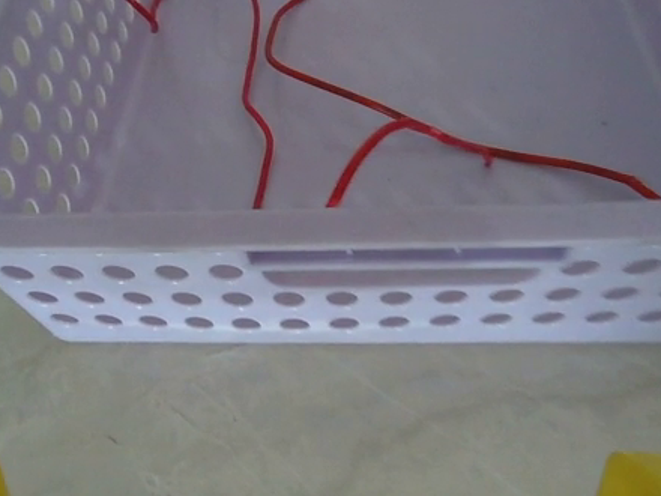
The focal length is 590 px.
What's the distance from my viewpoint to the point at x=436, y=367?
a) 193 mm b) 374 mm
a
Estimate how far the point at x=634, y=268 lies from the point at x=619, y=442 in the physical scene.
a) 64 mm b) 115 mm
a
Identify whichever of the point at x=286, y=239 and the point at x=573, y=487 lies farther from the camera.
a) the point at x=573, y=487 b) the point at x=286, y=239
a
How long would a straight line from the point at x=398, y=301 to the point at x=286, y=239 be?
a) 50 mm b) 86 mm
a
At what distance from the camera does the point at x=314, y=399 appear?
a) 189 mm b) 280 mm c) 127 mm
a
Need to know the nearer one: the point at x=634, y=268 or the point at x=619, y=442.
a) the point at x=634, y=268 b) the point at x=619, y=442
a
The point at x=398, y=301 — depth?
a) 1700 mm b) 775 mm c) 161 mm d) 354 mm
c
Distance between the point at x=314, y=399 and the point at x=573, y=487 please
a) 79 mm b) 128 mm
a
